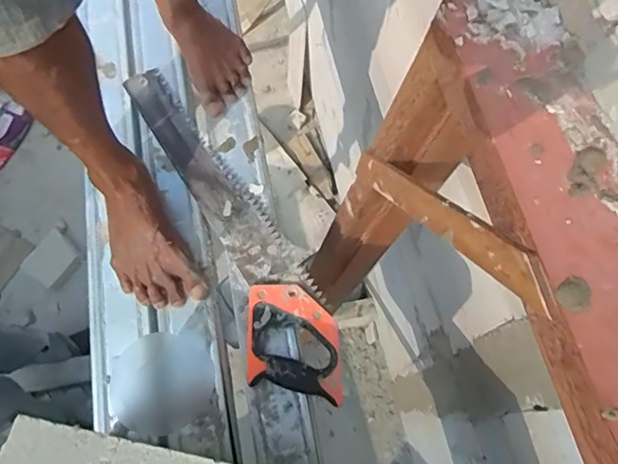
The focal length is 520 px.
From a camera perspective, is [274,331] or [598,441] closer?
[598,441]

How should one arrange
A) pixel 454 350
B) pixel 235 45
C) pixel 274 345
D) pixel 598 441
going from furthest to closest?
pixel 454 350 → pixel 235 45 → pixel 274 345 → pixel 598 441

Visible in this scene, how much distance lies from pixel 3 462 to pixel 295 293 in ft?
1.13

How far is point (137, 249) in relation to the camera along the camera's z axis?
66.7cm

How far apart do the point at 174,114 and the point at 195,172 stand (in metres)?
0.10

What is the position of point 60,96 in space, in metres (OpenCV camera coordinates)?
(-0.231, -0.125, 0.478)

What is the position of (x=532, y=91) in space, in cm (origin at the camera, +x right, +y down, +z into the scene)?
(17.8, -11.2, 41.0)

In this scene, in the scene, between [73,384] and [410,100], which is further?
[73,384]

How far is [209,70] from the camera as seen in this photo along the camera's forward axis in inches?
30.58

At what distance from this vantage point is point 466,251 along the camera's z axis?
16.82 inches

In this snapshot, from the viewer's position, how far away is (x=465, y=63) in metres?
0.41

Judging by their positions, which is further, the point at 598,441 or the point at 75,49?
the point at 75,49

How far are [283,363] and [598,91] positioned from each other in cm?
42.5

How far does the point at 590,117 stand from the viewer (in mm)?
410

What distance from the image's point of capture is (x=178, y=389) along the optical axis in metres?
0.64

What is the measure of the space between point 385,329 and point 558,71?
77.16 inches

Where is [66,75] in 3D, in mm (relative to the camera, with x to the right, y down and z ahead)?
(-220, -143, 469)

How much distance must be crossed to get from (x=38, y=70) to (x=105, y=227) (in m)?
0.31

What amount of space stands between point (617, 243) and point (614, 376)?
0.315 ft

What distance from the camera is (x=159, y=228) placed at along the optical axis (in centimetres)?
66.7

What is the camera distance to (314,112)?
2.90 m

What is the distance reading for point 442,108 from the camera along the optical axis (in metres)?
0.50

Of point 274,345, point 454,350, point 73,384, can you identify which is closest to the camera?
point 274,345
